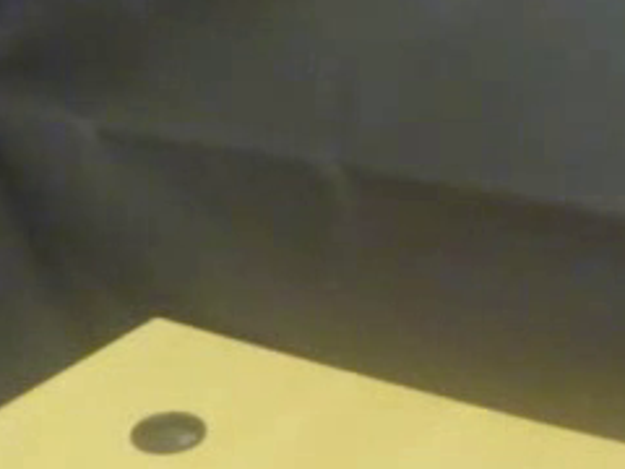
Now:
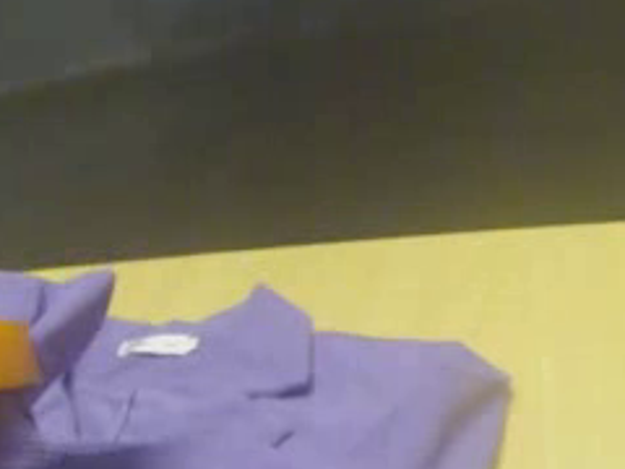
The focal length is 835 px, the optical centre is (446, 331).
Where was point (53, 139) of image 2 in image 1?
[550, 268]
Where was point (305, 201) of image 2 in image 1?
out of view
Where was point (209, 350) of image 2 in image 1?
out of view
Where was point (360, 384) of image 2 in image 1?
out of view
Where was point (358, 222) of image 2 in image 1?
out of view
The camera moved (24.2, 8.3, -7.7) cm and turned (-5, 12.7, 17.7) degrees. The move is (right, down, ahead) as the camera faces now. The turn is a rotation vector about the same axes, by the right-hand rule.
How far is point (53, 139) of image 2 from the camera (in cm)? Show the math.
In image 1: (550, 268)
Lens distortion: too large to triangulate
Depth by eye ~ 60.5 cm
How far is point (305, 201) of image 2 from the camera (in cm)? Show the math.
In image 1: out of view, so can't triangulate
Depth by eye ~ 60.9 cm
